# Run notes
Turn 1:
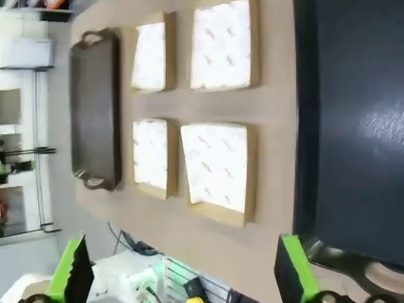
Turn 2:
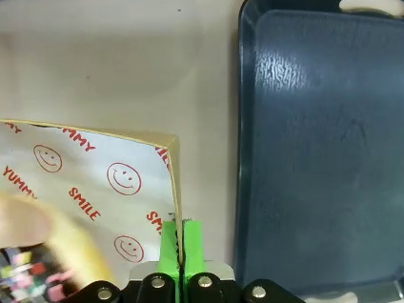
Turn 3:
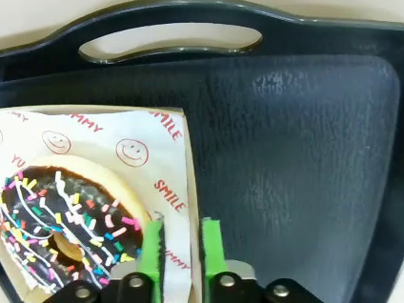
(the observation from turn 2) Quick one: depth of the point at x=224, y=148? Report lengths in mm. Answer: ~358 millimetres
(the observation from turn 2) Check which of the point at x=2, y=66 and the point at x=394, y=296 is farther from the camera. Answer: the point at x=394, y=296
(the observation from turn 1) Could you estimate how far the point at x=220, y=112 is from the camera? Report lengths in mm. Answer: ~535 millimetres
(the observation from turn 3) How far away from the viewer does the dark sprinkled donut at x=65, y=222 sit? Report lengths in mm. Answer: ~157 millimetres
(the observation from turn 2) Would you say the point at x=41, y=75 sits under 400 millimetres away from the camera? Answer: yes
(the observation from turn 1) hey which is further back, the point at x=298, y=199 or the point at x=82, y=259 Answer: the point at x=298, y=199
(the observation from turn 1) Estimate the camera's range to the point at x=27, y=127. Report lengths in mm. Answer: ~3858 millimetres
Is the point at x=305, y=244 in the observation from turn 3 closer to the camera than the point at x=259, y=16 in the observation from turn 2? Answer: yes
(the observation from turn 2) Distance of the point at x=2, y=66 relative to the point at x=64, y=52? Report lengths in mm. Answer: ~75 millimetres
